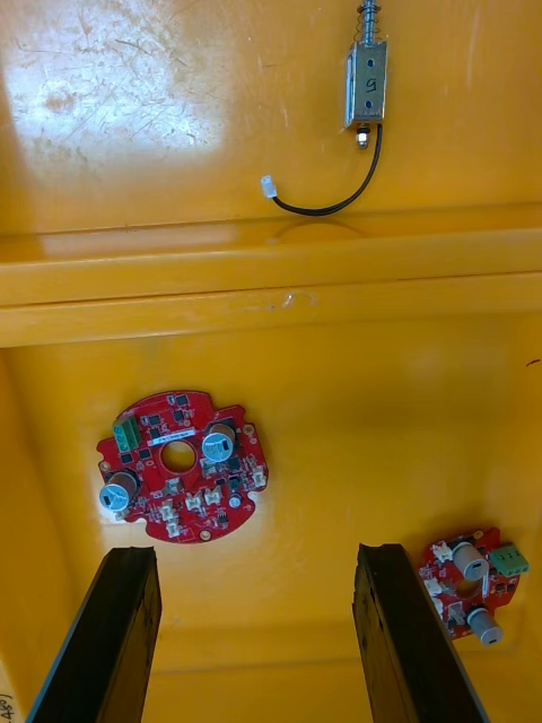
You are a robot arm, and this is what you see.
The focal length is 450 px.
I need to know which of the point at [93, 438] and the point at [305, 615] is farther from the camera.
=> point at [305, 615]
I need to know which of the point at [88, 25] and the point at [37, 408] is farther from the camera.
=> point at [37, 408]
How far does the camera sit from the circuit boards at pixel [180, 470]? (Unit: m)
=> 0.252
From where this photo was taken, how far away is the point at [154, 371]? (Unit: m)
=> 0.236
Camera distance of the point at [35, 534]? (Unit: m)
=> 0.250
Tell me how far into the scene the point at [87, 447] sits, measured from the camera. (Unit: m)
=> 0.251
Q: distance between the circuit boards at pixel [180, 470] and the point at [35, 534]? (Unit: m)
=> 0.090
